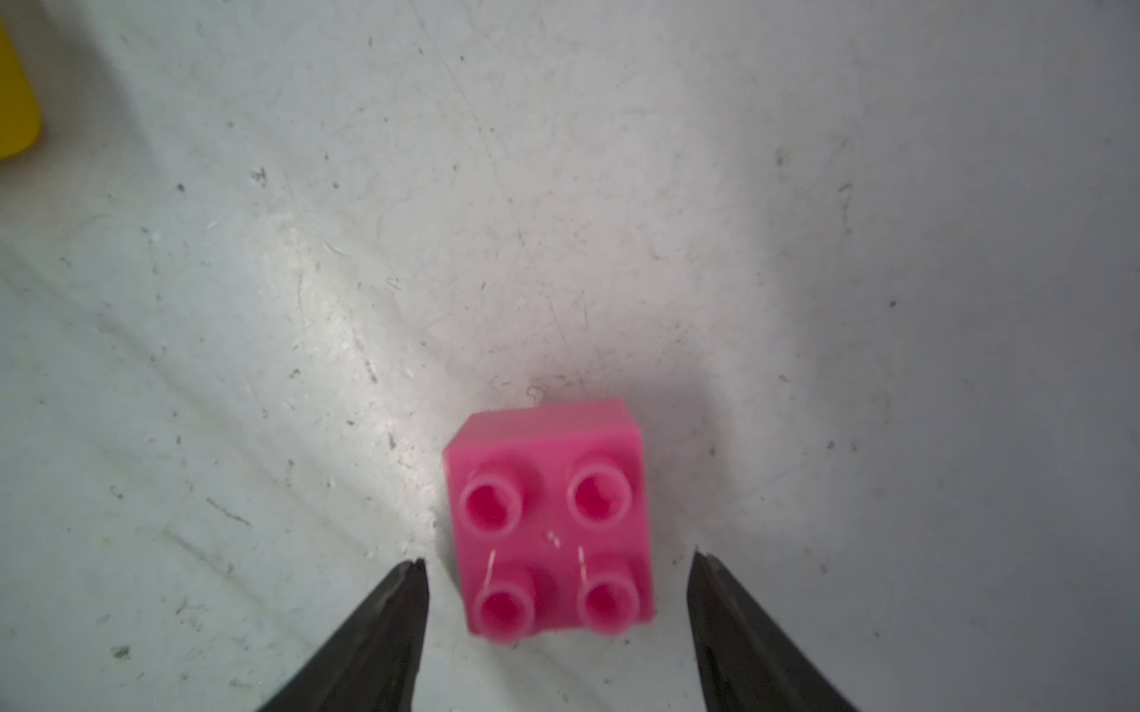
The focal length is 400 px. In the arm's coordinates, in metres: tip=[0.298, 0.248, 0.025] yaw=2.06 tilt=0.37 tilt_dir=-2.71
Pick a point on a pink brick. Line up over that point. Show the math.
Pink brick: at (550, 524)
Spot straight below the gripper: (555, 556)
Error right in the image ≈ -0.001 m
Error up in the image ≈ 0.023 m
Image right, in the arm's axes = (cos(yaw), sin(yaw)) = (cos(2.06), sin(2.06)) = (-0.470, 0.883)
Image up, in the arm's axes = (-sin(yaw), cos(yaw)) = (-0.883, -0.470)
Move = error right × image right + error up × image up = -0.001 × (-0.470, 0.883) + 0.023 × (-0.883, -0.470) = (-0.020, -0.012) m
Goal = tip + move = (0.298, 0.248) + (-0.020, -0.012) = (0.278, 0.236) m
Length of the move = √((-0.020)² + (-0.012)²) = 0.023 m
Lined up to begin with (within 0.02 m)? 0.023 ≥ 0.02, so no
